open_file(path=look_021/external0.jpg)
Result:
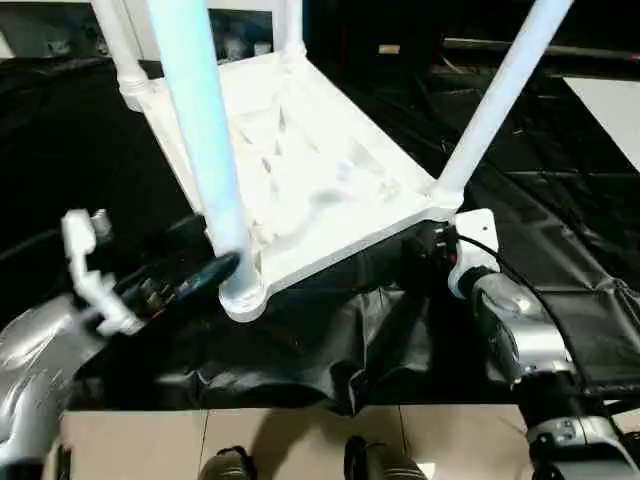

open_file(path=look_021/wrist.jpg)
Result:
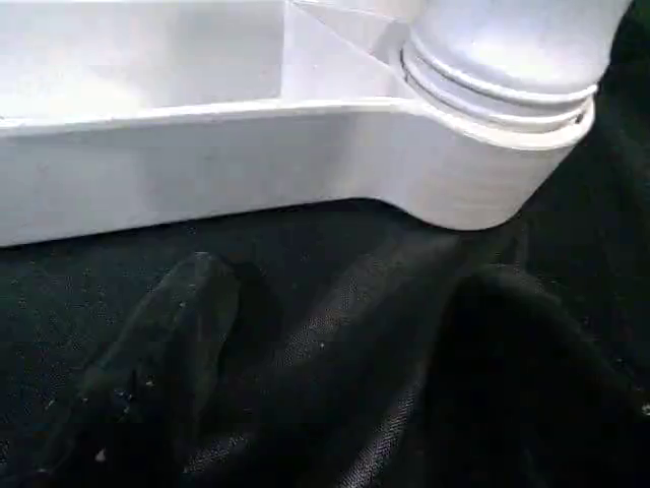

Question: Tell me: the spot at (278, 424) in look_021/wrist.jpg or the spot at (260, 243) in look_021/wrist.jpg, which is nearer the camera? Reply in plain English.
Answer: the spot at (278, 424) in look_021/wrist.jpg

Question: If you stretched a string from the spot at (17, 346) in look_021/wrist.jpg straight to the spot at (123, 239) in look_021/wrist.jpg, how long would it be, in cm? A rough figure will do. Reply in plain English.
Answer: The distance is about 4 cm.

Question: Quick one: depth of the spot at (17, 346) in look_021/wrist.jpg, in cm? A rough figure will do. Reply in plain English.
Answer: Maybe 11 cm.

